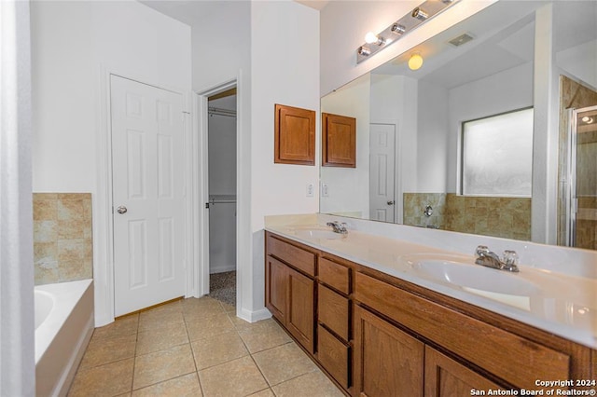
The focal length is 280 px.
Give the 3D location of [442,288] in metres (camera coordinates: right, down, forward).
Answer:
(0.45, 0.28, 0.87)

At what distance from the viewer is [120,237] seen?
91.4 inches

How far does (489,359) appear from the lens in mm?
752

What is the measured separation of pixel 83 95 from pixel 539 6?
2.80 m

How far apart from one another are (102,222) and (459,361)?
2.48 metres

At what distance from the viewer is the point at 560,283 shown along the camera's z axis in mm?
894

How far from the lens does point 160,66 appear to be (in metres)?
2.53

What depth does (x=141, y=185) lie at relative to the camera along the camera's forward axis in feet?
7.97

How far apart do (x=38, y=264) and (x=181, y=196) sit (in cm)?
112

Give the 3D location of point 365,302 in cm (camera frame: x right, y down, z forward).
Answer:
(29, 45, 121)

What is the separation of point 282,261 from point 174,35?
7.63ft

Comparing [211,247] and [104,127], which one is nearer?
[104,127]

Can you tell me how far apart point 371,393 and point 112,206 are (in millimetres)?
2254

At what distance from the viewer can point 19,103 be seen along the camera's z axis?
21.9 inches

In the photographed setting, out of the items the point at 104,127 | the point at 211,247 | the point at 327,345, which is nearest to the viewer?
the point at 327,345

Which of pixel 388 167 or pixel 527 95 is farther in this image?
pixel 388 167

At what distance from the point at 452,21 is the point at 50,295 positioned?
2.88 metres

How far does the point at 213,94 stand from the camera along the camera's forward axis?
264 centimetres

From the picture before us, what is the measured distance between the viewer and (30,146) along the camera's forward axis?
1.86 feet

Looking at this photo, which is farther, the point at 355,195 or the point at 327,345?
the point at 355,195

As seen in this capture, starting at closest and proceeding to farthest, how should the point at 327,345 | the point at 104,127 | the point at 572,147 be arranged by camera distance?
the point at 572,147 < the point at 327,345 < the point at 104,127

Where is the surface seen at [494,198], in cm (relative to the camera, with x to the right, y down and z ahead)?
(89, 0, 126)

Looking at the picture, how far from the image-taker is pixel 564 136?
3.39 ft
